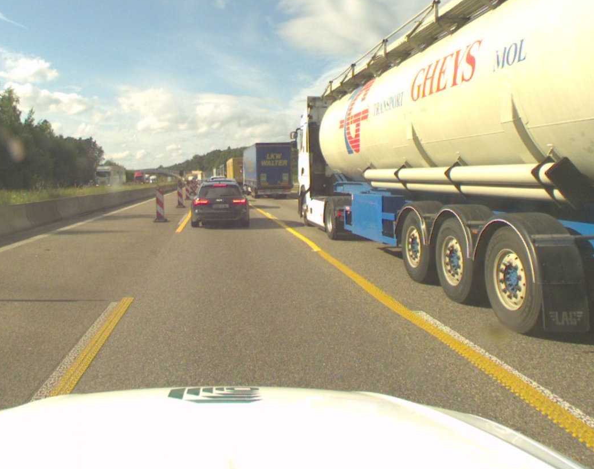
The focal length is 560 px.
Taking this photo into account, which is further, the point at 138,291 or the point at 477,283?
the point at 138,291

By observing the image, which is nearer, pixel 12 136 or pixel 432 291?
pixel 432 291

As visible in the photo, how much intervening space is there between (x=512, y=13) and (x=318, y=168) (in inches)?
437

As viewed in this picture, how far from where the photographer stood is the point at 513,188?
6099 mm

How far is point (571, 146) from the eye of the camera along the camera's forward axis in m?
5.20

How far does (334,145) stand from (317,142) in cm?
340

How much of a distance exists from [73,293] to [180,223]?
11.5m

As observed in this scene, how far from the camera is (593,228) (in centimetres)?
562

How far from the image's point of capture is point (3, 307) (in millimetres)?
6307

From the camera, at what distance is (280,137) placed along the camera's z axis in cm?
3914

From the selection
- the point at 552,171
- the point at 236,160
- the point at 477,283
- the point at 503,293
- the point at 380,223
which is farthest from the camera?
the point at 236,160

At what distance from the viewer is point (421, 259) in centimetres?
827

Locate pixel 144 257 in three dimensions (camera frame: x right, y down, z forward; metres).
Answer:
(-3.04, 0.45, 10.70)

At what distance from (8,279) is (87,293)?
1.99 metres

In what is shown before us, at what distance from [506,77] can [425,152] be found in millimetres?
2485

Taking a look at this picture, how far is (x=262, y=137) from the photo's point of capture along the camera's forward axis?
38.9 metres

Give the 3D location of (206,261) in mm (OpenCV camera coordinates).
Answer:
(-1721, 485, 10145)

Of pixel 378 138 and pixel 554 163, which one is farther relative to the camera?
pixel 378 138

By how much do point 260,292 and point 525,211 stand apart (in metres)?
3.31

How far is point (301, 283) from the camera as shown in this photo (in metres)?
8.25

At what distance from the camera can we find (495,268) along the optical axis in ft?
20.5

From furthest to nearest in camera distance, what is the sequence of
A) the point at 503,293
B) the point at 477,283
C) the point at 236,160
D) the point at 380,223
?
1. the point at 236,160
2. the point at 380,223
3. the point at 477,283
4. the point at 503,293

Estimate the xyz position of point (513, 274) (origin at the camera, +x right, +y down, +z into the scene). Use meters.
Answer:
(2.05, 0.35, 5.95)
